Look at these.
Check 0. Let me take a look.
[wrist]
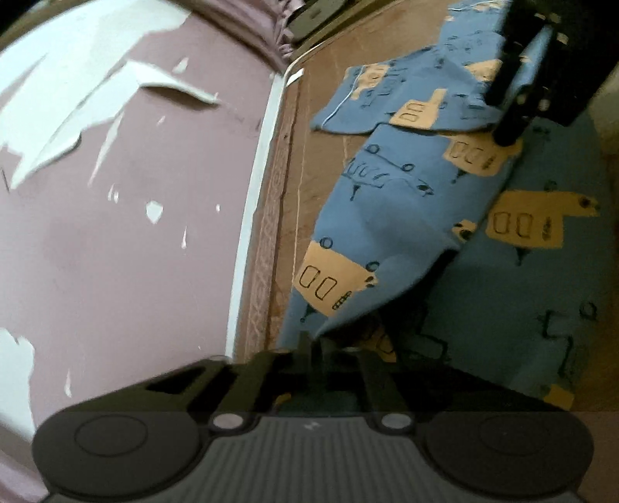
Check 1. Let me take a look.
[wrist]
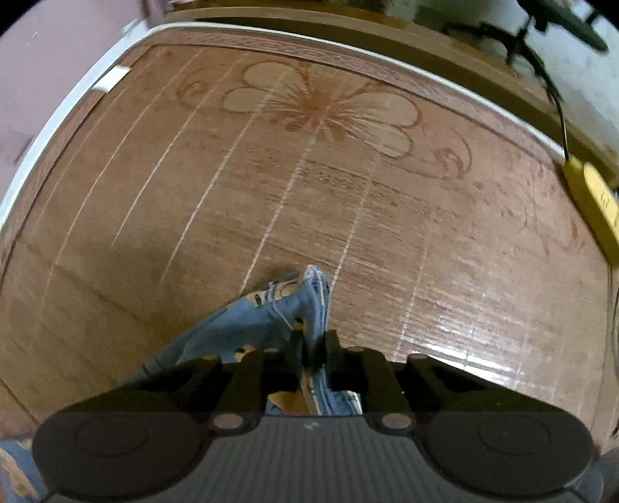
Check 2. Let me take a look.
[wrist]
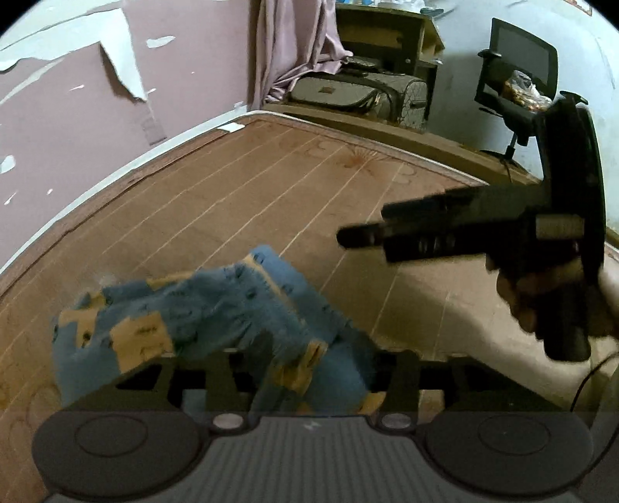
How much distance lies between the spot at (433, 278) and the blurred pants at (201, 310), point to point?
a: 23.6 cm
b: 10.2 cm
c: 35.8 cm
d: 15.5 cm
a
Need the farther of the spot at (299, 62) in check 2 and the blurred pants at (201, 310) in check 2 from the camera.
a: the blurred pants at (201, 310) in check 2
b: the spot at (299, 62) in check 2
b
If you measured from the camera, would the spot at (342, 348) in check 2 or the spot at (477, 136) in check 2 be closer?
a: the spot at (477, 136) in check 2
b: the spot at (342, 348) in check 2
b
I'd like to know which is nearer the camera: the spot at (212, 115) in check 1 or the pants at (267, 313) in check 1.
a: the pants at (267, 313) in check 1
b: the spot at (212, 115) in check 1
a
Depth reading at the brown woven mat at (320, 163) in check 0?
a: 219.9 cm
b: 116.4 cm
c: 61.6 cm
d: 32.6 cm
d
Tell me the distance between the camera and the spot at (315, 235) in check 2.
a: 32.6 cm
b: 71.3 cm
a
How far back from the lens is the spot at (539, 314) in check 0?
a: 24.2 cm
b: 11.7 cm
b
